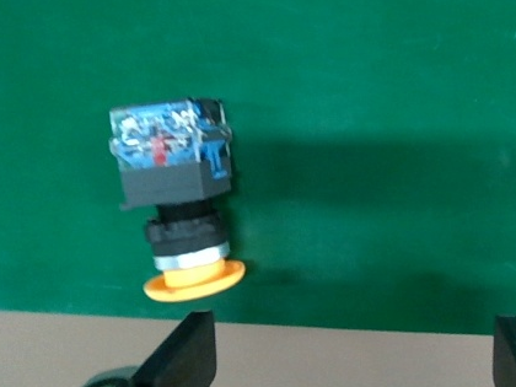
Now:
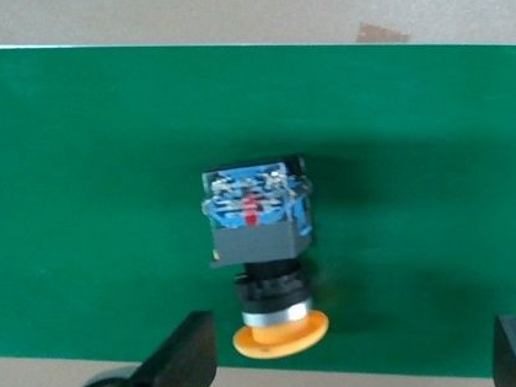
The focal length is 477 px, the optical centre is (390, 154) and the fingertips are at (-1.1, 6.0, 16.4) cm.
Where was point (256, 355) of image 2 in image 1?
[163, 298]
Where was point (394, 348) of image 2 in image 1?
[319, 300]
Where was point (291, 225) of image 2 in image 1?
[199, 165]
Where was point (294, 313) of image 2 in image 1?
[205, 257]
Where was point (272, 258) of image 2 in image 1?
[181, 200]
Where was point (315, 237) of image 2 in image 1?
[235, 185]
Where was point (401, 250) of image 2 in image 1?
[326, 200]
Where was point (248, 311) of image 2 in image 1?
[158, 254]
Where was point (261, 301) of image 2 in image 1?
[169, 244]
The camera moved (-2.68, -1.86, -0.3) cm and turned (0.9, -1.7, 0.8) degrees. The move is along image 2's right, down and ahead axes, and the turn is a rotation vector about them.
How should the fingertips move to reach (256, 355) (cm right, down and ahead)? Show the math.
Same point in image 1: (163, 298)
Lens distortion: small
With the camera's turn undone = (163, 298) rotated by (-0.9, 1.7, -0.8) degrees = (181, 307)
Parallax in x = 181 − 256 = -75 px
Pixels from centre = 181 − 390 = -209 px
Depth = (focal length × move right − pixels from centre × move ahead) / parallax = (477 × (-2.68) − (-209) × (-0.3)) / (-75) = (-1278.36 − 62.7) / (-75) = -1341.06 / (-75) = 17.9 cm
Right of the camera = (x − centre x) × depth / focal length = (256 − 390) × 17.9 / 477 = -5.0 cm
Down from the camera = (y − centre y) × depth / focal length = (355 − 154) × 17.9 / 477 = 7.5 cm
Offset = (right, down, depth) − fingertips = (-5.0, 7.5, 17.9) − (-1.1, 6.0, 16.4) = (-3.9, 1.5, 1.5) cm
Would closing now pinch that exact spot? maybe
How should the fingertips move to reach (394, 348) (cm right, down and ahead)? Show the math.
Same point in image 1: (319, 300)
Lens distortion: small
With the camera's turn undone = (319, 300) rotated by (-0.9, 1.7, -0.8) degrees = (335, 309)
Parallax in x = 335 − 394 = -59 px
Pixels from centre = 335 − 390 = -55 px
Depth = (focal length × move right − pixels from centre × move ahead) / parallax = (477 × (-2.68) − (-55) × (-0.3)) / (-59) = (-1278.36 − 16.5) / (-59) = -1294.86 / (-59) = 21.9 cm
Right of the camera = (x − centre x) × depth / focal length = (394 − 390) × 21.9 / 477 = 0.2 cm
Down from the camera = (y − centre y) × depth / focal length = (348 − 154) × 21.9 / 477 = 8.9 cm
Offset = (right, down, depth) − fingertips = (0.2, 8.9, 21.9) − (-1.1, 6.0, 16.4) = (1.3, 2.9, 5.5) cm
Would closing now pinch that exact spot? no
